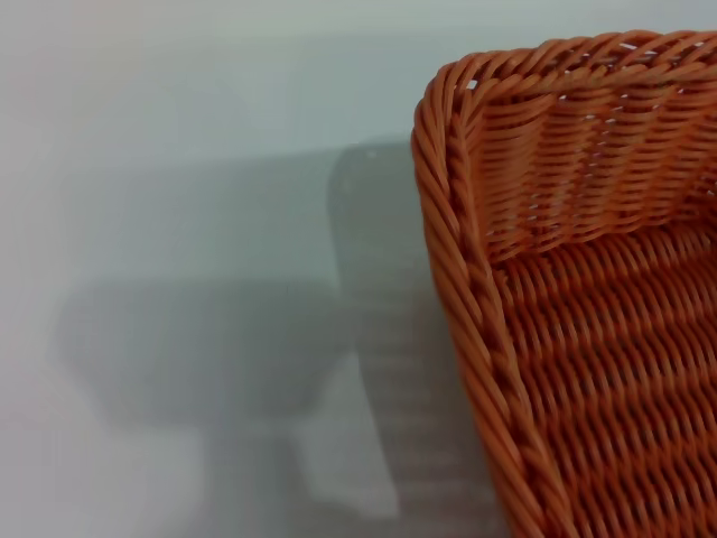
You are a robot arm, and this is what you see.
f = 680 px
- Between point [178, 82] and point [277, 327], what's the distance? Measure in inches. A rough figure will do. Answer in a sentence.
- The actual distance between point [178, 82] and point [277, 327] is close to 5 inches.
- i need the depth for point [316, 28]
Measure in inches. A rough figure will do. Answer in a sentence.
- The camera sees point [316, 28] at a depth of 14 inches.
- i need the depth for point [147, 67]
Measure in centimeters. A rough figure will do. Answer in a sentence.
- Seen from the camera, point [147, 67] lies at a depth of 32 centimeters.
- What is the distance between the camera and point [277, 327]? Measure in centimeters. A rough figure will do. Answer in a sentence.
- Relative to the camera, point [277, 327] sits at a depth of 27 centimeters.
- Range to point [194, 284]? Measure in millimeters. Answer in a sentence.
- Relative to the camera, point [194, 284] sits at a depth of 276 millimeters.
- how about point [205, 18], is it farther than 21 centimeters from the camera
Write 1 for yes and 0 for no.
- 1
